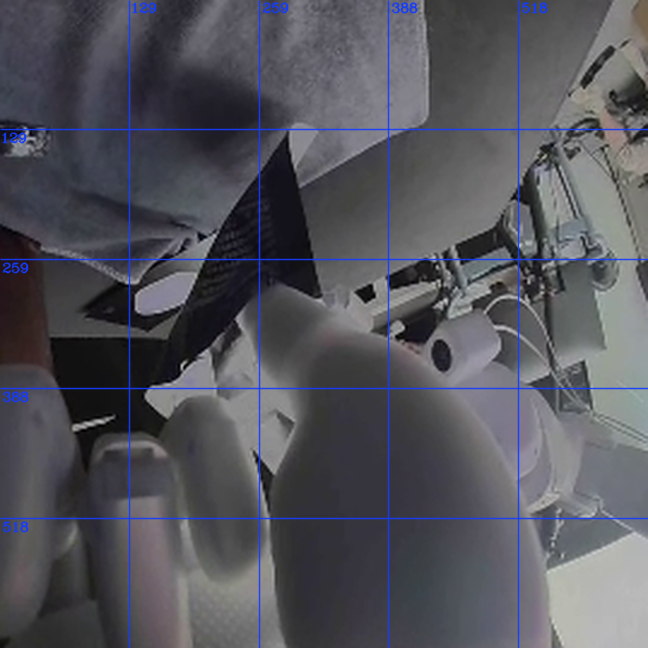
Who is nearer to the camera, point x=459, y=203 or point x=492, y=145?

Measured from the camera, the closer of point x=459, y=203 and point x=492, y=145 is point x=492, y=145.

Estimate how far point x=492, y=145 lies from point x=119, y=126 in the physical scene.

The Euclidean distance from point x=119, y=126 to point x=492, y=145 measures 0.366 metres.

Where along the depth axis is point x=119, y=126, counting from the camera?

The scene depth at point x=119, y=126 is 0.150 metres.

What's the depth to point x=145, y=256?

The distance from the camera to point x=145, y=256 is 0.243 metres.

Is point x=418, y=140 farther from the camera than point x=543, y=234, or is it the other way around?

Of point x=418, y=140 and point x=543, y=234, the more remote from the camera is point x=543, y=234.

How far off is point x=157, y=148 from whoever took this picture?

Seen from the camera, point x=157, y=148 lies at a depth of 0.179 metres.

